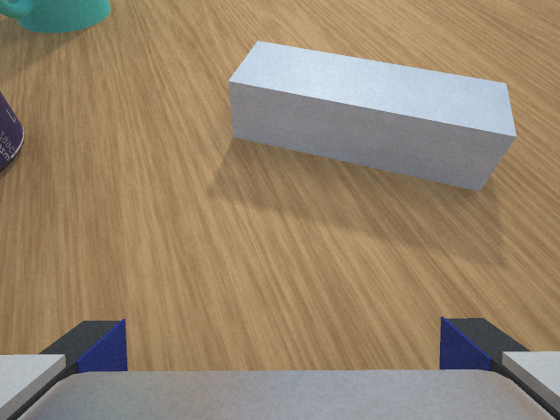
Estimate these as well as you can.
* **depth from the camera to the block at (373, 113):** 0.186 meters
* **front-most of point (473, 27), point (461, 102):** point (461, 102)
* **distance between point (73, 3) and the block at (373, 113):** 0.274 meters
